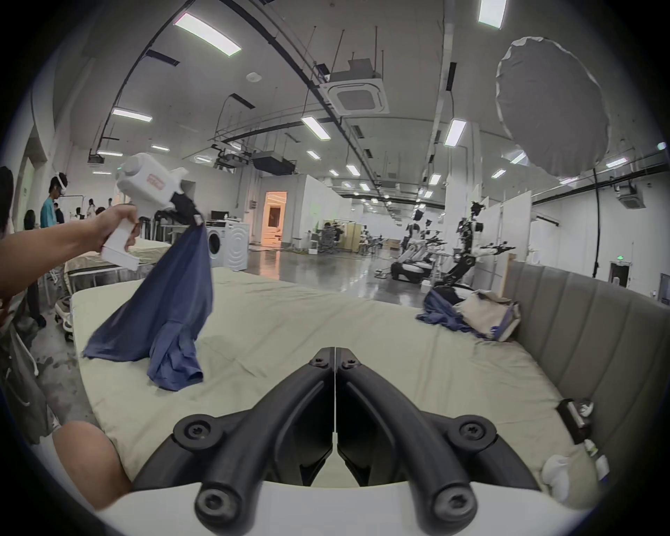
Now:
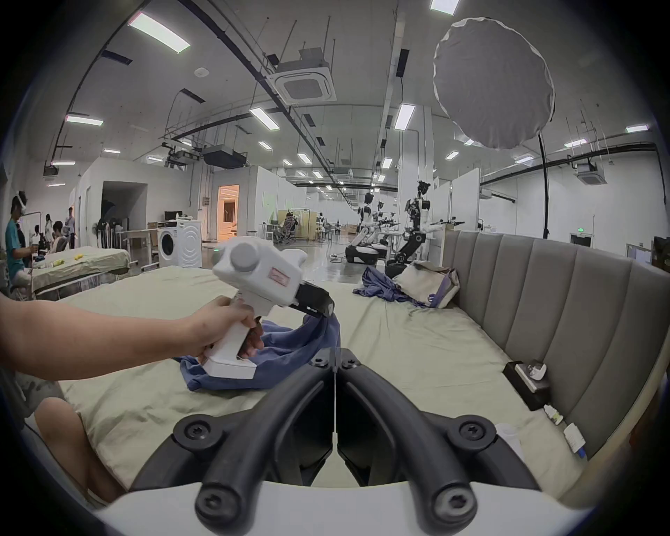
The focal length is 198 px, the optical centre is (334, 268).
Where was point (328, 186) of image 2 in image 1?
[373, 199]
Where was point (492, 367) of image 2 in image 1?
[548, 404]
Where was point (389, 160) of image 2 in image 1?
[438, 177]
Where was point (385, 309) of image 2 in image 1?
[451, 340]
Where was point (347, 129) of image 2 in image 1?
[396, 142]
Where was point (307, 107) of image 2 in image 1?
[357, 119]
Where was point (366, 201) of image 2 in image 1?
[416, 218]
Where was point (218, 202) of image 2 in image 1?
[265, 207]
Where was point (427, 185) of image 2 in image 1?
[480, 207]
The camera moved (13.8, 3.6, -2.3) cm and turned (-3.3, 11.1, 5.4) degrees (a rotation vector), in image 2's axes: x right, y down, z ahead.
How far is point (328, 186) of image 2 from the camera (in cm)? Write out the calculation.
Match in image 1: (373, 199)
Lens distortion: small
Without the rotation = (373, 199) rotated by (3.3, -11.1, -5.4) degrees = (327, 186)
Parallax in x = 327 − 328 = -1 px, too small to triangulate
Estimated depth ≈ 733.4 cm
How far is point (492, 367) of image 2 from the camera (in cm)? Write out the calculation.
Match in image 1: (548, 404)
Lens distortion: too large to triangulate
Estimated depth ≈ 37.0 cm
